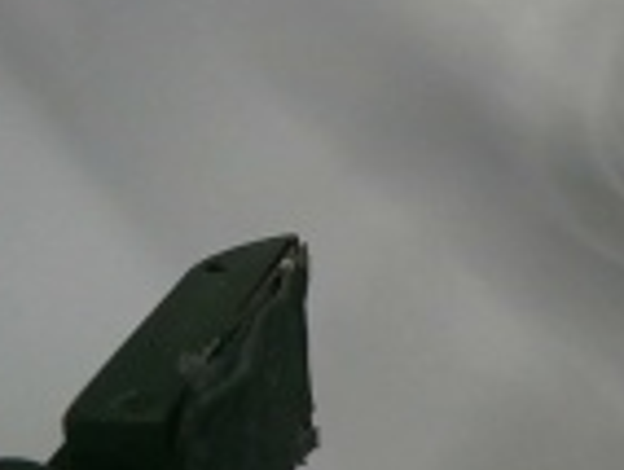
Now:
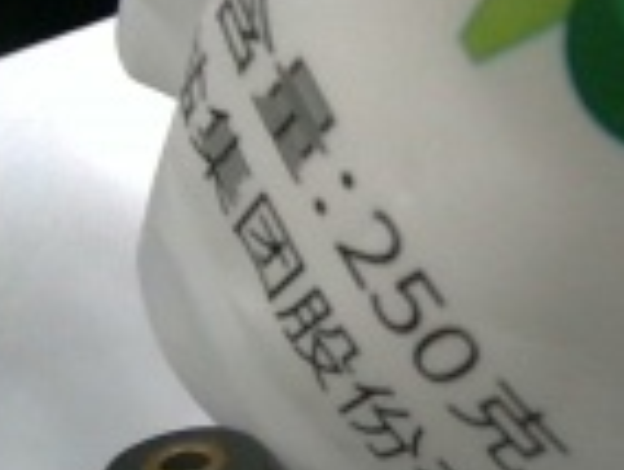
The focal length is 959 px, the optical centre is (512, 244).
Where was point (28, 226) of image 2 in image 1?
out of view
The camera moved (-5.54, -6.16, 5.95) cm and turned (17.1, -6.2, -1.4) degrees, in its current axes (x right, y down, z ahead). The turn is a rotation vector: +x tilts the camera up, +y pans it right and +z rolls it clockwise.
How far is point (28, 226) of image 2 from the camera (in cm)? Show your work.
In image 1: out of view, so can't triangulate
Depth ~ 25.2 cm
